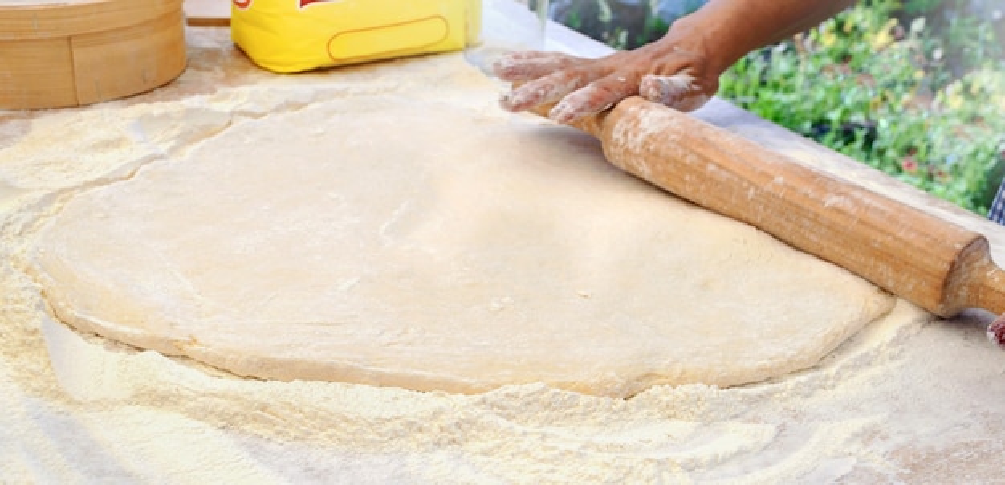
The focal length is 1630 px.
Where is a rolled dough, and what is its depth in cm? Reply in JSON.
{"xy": [432, 260], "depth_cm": 100.5}
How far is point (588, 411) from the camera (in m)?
0.900
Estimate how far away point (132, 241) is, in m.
1.014
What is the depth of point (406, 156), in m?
1.136
